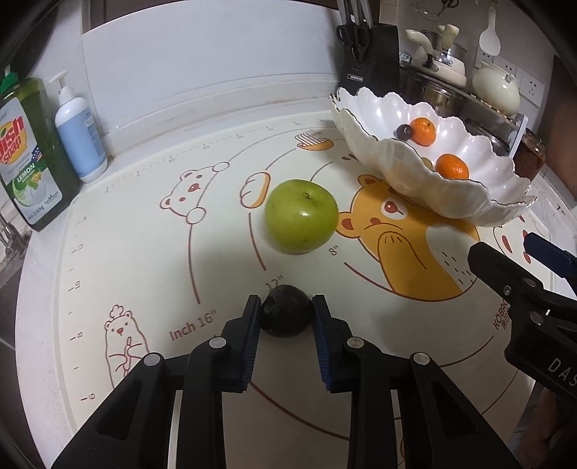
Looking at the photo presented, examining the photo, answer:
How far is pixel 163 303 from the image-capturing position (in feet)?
0.424

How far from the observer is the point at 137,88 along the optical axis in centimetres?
23.4

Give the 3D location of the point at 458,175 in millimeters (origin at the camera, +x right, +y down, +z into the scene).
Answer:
(196, -79, 185)

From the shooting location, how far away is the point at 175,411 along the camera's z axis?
0.285 feet

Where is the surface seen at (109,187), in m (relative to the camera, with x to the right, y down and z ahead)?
(-0.233, -0.076, 0.216)

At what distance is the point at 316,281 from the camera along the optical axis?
0.144m

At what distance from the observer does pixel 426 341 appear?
0.114 metres

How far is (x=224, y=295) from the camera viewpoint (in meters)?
0.136

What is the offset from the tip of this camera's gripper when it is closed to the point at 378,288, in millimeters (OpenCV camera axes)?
(63, -5, 10)

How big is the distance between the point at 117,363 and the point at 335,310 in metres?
0.151

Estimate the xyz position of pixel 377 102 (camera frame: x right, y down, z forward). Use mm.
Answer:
(144, -225, 276)

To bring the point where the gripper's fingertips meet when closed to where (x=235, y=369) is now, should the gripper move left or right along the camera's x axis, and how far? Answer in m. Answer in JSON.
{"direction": "left", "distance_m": 0.017}

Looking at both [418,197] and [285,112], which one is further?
[285,112]

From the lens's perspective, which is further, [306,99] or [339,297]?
[306,99]

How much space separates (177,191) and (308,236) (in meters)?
0.151

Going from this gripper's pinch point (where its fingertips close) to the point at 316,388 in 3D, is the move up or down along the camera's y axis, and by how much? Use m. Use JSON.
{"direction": "down", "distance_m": 0.043}

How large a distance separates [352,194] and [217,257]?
13.5 centimetres

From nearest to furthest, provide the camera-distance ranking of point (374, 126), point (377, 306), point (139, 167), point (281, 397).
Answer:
point (281, 397) < point (377, 306) < point (139, 167) < point (374, 126)

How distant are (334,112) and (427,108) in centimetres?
22.5

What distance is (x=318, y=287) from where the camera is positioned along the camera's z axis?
0.141 m

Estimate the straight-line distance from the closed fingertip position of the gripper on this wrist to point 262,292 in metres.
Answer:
0.017

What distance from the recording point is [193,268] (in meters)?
0.148

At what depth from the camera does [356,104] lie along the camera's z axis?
0.856 feet

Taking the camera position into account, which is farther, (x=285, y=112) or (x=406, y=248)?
(x=285, y=112)

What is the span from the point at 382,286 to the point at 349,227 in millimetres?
56

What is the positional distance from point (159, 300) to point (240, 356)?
9.2cm

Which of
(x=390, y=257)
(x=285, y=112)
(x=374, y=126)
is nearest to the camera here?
(x=390, y=257)
